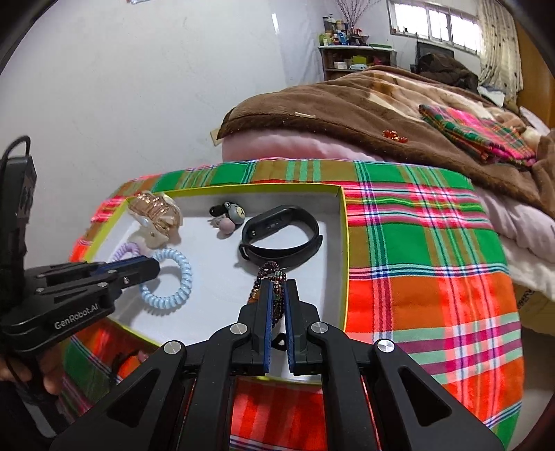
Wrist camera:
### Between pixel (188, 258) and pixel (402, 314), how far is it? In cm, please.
18.5cm.

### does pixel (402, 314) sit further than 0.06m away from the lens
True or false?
True.

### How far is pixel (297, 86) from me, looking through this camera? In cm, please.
45.7cm.

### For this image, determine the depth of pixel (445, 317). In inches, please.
4.2in.

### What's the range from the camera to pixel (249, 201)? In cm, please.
20.3cm.

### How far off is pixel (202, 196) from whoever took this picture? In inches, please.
8.4in.

